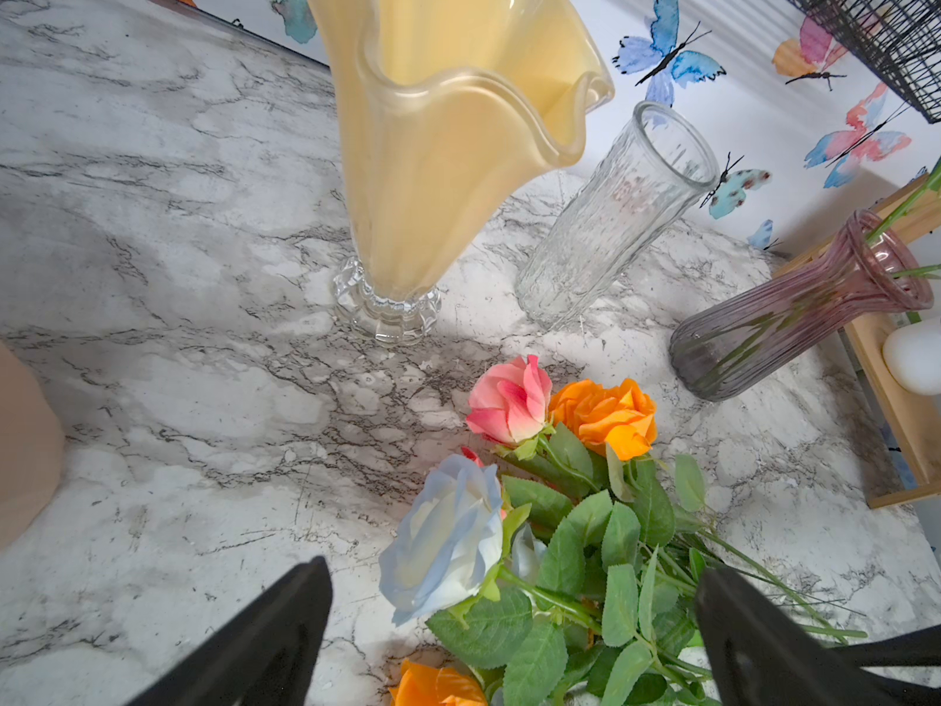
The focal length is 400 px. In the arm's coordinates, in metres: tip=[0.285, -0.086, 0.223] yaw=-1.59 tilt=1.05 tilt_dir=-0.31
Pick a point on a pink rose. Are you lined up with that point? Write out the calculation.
Pink rose: pixel (512, 390)
Going straight down, the gripper lands at: (412, 591)
Error right in the image ≈ 0.057 m
Error up in the image ≈ 0.109 m
Image right, in the arm's axes = (cos(yaw), sin(yaw)) = (cos(-1.59), sin(-1.59)) = (-0.019, -1.000)
Image up, in the arm's axes = (-sin(yaw), cos(yaw)) = (1.000, -0.019)
Move = error right * image right + error up * image up = 0.057 * (-0.019, -1.000) + 0.109 * (1.000, -0.019) = (0.108, -0.059) m
New position = tip + move = (0.285, -0.086) + (0.108, -0.059) = (0.393, -0.145) m
Distance to move = sqrt(0.108^2 + (-0.059)^2) = 0.123 m
Lined up (within 0.02 m)? 0.123 >= 0.02, so no
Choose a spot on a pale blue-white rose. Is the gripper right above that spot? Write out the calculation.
Pale blue-white rose: pixel (445, 548)
Going straight down, the gripper lands at: (412, 591)
Error right in the image ≈ 0.012 m
Error up in the image ≈ 0.016 m
Image right, in the arm's axes = (cos(yaw), sin(yaw)) = (cos(-1.59), sin(-1.59)) = (-0.019, -1.000)
Image up, in the arm's axes = (-sin(yaw), cos(yaw)) = (1.000, -0.019)
Move = error right * image right + error up * image up = 0.012 * (-0.019, -1.000) + 0.016 * (1.000, -0.019) = (0.016, -0.012) m
New position = tip + move = (0.285, -0.086) + (0.016, -0.012) = (0.301, -0.098) m
Distance to move = sqrt(0.016^2 + (-0.012)^2) = 0.02000 m
Lined up (within 0.02 m)? 0.02000 >= 0.02, so no
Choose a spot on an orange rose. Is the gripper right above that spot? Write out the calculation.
Orange rose: pixel (418, 678)
Going straight down, the gripper lands at: (412, 591)
Error right in the image ≈ 0.025 m
Error up in the image ≈ -0.039 m
Image right, in the arm's axes = (cos(yaw), sin(yaw)) = (cos(-1.59), sin(-1.59)) = (-0.019, -1.000)
Image up, in the arm's axes = (-sin(yaw), cos(yaw)) = (1.000, -0.019)
Move = error right * image right + error up * image up = 0.025 * (-0.019, -1.000) + (-0.039) * (1.000, -0.019) = (-0.039, -0.024) m
New position = tip + move = (0.285, -0.086) + (-0.039, -0.024) = (0.246, -0.110) m
Distance to move = sqrt((-0.039)^2 + (-0.024)^2) = 0.046 m
Lined up (within 0.02 m)? 0.046 >= 0.02, so no
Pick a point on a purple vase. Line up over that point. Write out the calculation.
Purple vase: pixel (736, 342)
Going straight down, the gripper lands at: (412, 591)
Error right in the image ≈ 0.314 m
Error up in the image ≈ 0.211 m
Image right, in the arm's axes = (cos(yaw), sin(yaw)) = (cos(-1.59), sin(-1.59)) = (-0.019, -1.000)
Image up, in the arm's axes = (-sin(yaw), cos(yaw)) = (1.000, -0.019)
Move = error right * image right + error up * image up = 0.314 * (-0.019, -1.000) + 0.211 * (1.000, -0.019) = (0.205, -0.318) m
New position = tip + move = (0.285, -0.086) + (0.205, -0.318) = (0.490, -0.404) m
Distance to move = sqrt(0.205^2 + (-0.318)^2) = 0.378 m
Lined up to begin with (within 0.02 m)? 0.378 >= 0.02, so no
